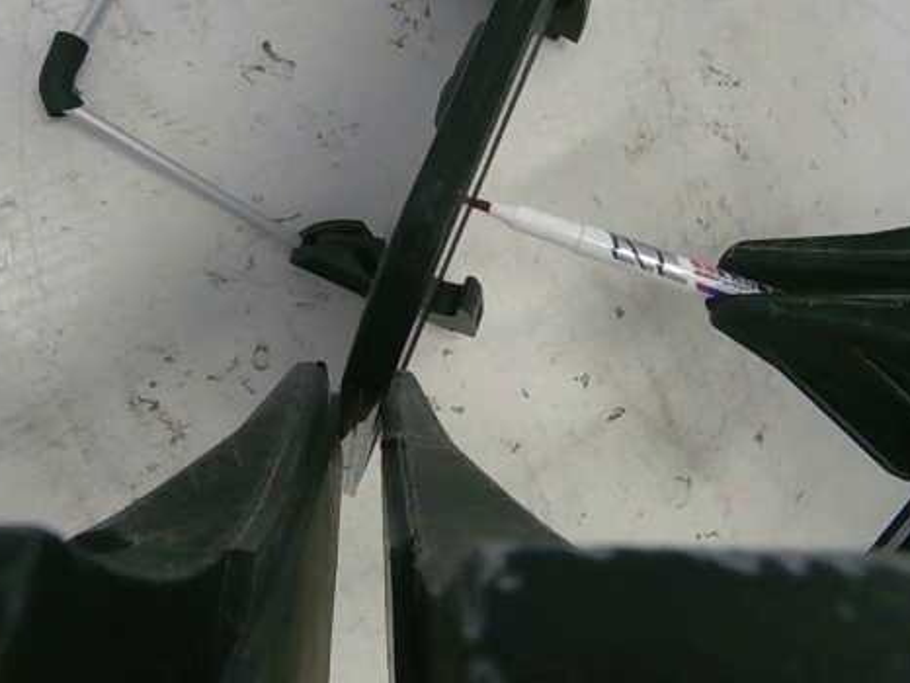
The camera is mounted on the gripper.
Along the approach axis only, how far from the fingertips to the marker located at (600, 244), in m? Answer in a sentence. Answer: Projected onto the approach axis, the distance from the fingertips to the marker located at (600, 244) comes to 0.093 m.
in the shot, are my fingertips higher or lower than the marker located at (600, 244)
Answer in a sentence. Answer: In the shot, the fingertips appear lower than the marker located at (600, 244).
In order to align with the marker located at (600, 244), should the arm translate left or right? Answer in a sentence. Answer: To line up with the marker located at (600, 244), the gripper must shift right.
